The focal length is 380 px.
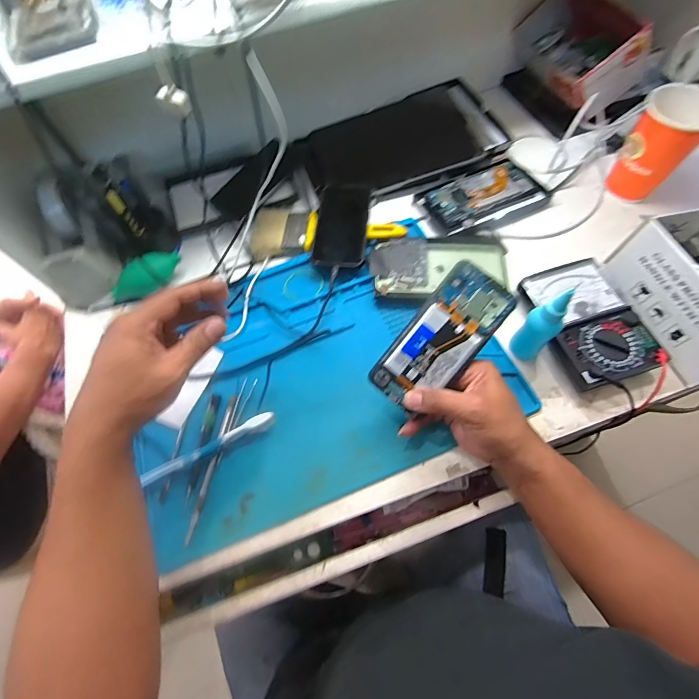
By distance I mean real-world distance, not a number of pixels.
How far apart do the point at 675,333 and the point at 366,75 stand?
2.053ft

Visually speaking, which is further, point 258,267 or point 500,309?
point 258,267

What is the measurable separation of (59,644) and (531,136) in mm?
869

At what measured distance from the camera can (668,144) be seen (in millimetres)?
487

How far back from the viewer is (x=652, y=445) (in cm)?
130.1

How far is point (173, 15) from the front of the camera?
32.6cm

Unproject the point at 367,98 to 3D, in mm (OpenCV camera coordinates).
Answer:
(31, -467, 694)

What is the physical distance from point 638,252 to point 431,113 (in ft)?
1.18

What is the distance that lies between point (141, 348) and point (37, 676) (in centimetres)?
23.4

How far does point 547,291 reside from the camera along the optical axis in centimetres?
48.5

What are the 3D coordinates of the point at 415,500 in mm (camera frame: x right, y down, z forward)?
(82, 189, 491)

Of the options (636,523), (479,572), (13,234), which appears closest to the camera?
(636,523)

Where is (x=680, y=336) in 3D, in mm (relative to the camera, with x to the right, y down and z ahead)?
(367, -16, 447)

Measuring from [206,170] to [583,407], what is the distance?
23.89 inches

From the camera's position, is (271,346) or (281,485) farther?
(271,346)

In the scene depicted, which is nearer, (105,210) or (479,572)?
(105,210)

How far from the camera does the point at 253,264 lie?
541 mm

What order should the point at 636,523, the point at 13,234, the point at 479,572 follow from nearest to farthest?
the point at 636,523, the point at 13,234, the point at 479,572

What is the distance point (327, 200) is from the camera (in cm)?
54.5

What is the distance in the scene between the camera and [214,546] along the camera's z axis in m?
0.40

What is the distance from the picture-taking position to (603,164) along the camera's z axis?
0.62 metres

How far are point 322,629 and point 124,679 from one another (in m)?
0.28

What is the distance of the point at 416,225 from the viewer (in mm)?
567
